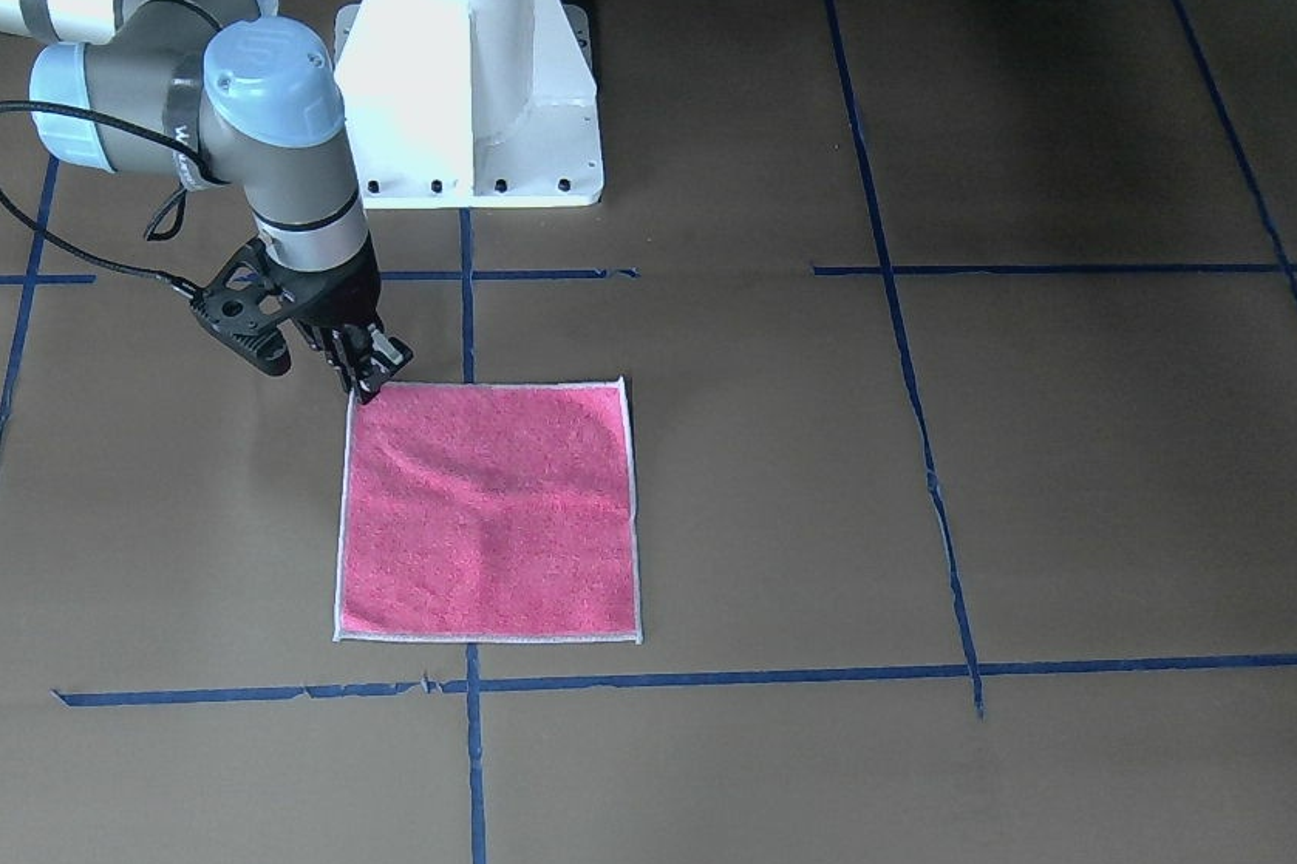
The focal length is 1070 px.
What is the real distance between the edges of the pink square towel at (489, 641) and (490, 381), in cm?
24.0
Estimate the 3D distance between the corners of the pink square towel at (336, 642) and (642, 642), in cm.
24.3
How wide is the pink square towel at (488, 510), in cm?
24.6
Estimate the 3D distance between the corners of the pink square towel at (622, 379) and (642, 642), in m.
0.240
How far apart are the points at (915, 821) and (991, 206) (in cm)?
62.8
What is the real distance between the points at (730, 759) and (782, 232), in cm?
52.5
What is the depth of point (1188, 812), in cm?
81.7
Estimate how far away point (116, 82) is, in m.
0.653
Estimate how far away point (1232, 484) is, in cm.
94.2
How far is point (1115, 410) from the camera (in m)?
0.968
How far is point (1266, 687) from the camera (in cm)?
86.5
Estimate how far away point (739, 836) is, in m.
0.798
